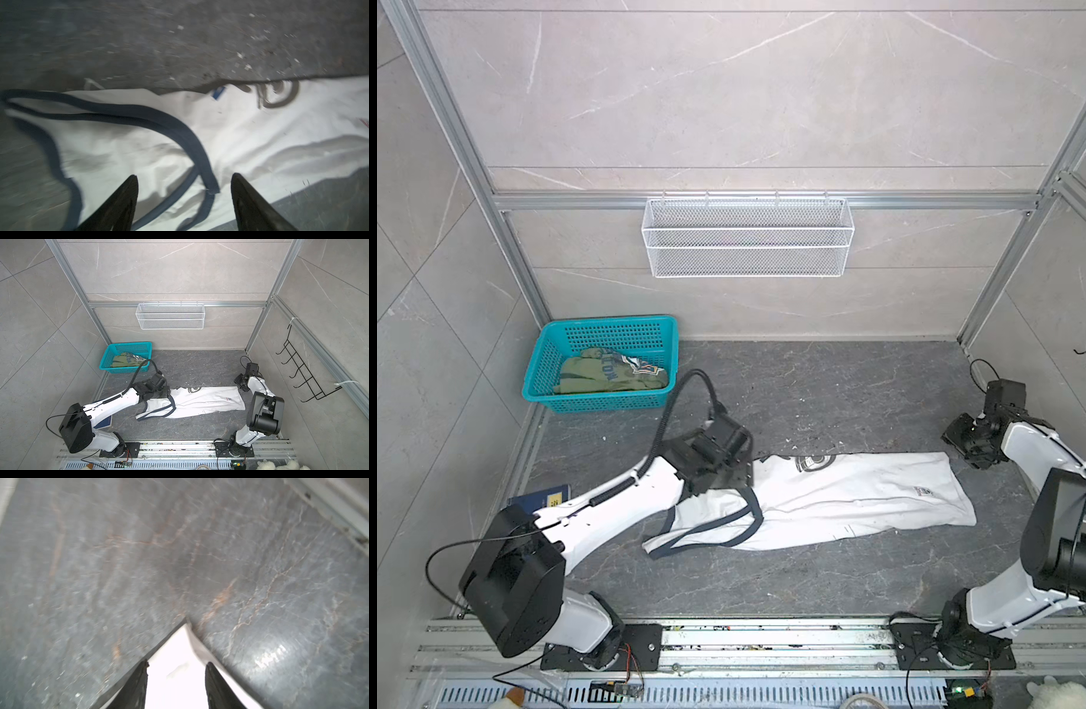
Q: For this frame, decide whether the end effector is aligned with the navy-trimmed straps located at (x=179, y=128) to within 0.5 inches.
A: no
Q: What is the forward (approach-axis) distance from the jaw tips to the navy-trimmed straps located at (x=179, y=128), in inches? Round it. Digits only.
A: 4
